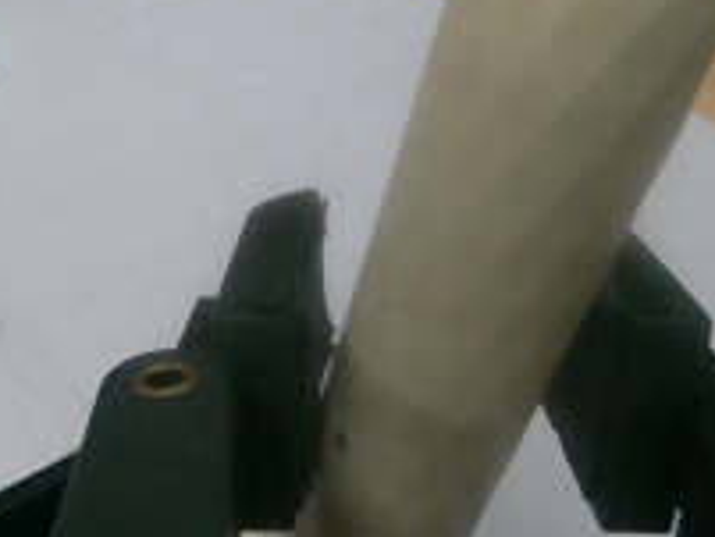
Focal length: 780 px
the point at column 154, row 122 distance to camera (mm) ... 336
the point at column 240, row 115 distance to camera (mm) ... 340
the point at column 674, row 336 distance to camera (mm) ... 73
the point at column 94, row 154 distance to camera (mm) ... 322
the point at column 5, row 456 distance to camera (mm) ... 232
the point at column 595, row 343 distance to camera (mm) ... 78
